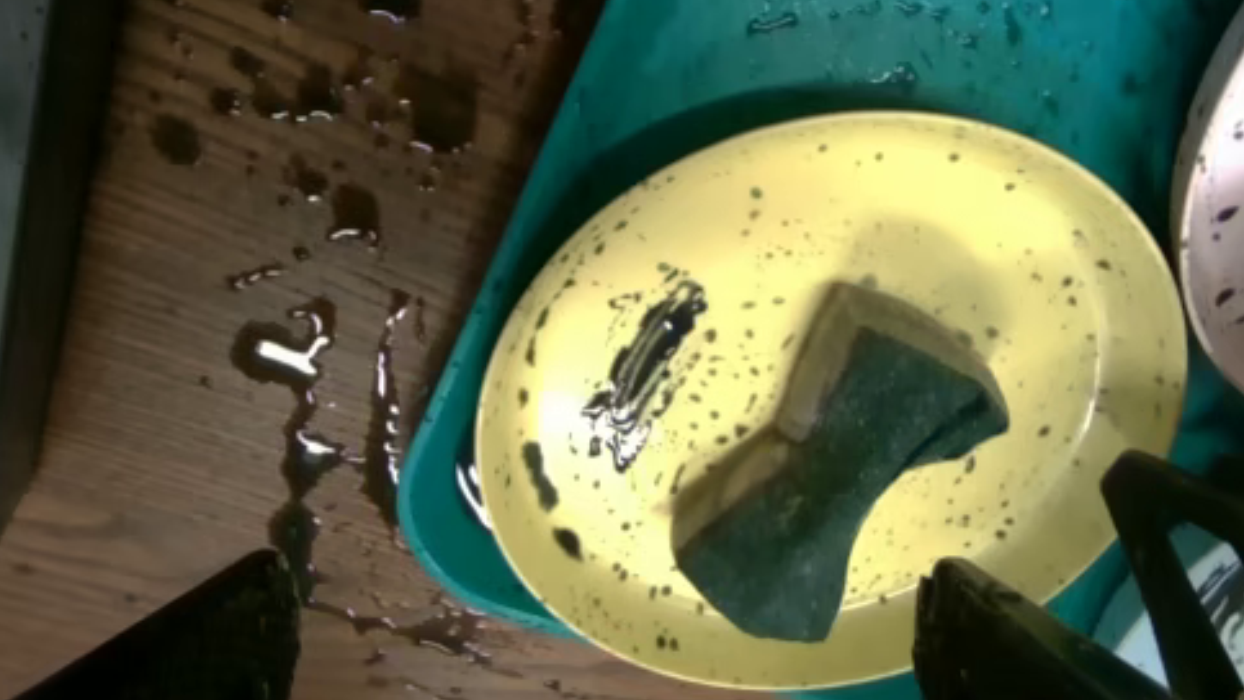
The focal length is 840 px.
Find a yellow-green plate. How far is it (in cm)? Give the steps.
Pixel: (923, 207)
Edge pixels: (511, 558), (1147, 235)
Apparent size = √((1147 - 511)² + (558 - 235)²) = 713 px
Actual size ≈ 18.2 cm
Distance = focal length · actual size / apparent size = 840 · 18.2 / 713 = 21.4 cm
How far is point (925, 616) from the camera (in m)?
0.095
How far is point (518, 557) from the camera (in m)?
0.235
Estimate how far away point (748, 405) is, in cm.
23.2
